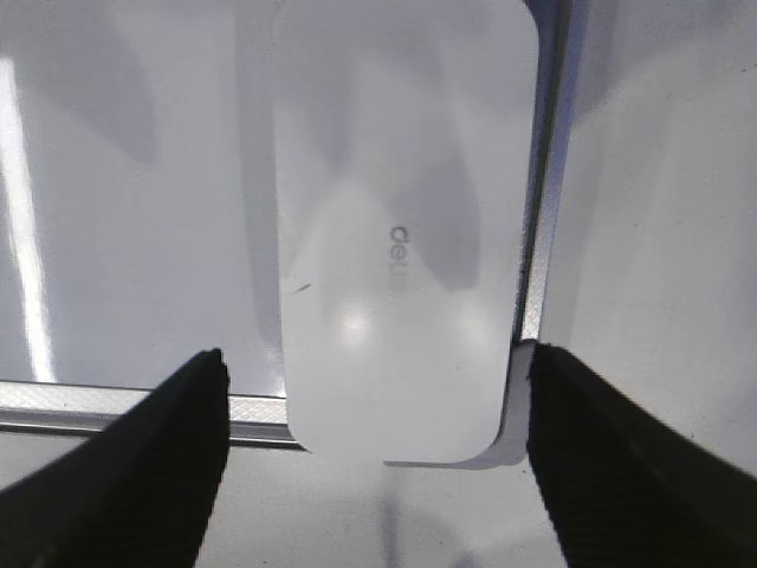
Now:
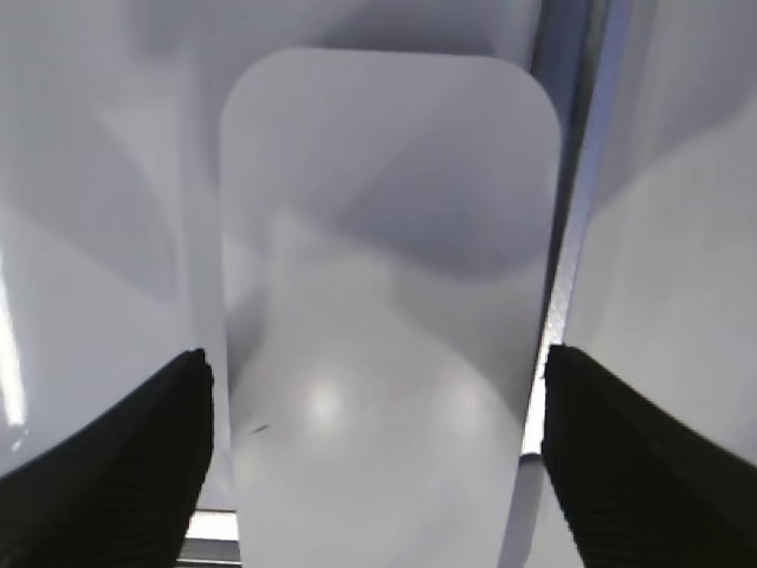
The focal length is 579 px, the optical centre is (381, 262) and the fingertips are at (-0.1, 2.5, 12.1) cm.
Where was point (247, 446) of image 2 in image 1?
[293, 304]
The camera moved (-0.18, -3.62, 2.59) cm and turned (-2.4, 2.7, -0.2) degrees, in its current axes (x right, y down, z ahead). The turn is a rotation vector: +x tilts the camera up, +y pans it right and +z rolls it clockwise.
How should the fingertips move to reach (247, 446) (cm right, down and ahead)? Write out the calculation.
Same point in image 1: (293, 304)
Lens distortion: small
Corrected for the turn = (293, 304) rotated by (2.4, -2.7, 0.2) degrees = (265, 280)
Parallax in y = 280 − 446 = -166 px
Pixels from centre = 280 − 262 = 18 px
Depth = (focal length × move down − pixels from centre × move ahead) / parallax = (579 × (-3.62) − 18 × 2.59) / (-166) = (-2095.98 − 46.62) / (-166) = -2142.6 / (-166) = 12.9 cm
Right of the camera = (x − centre x) × depth / focal length = (247 − 381) × 12.9 / 579 = -3.0 cm
Down from the camera = (y − centre y) × depth / focal length = (446 − 262) × 12.9 / 579 = 4.1 cm
From the fingertips = (right, down, depth) − fingertips = (-3.0, 4.1, 12.9) − (-0.1, 2.5, 12.1) = (-2.9, 1.6, 0.8) cm
Between the fingers? no
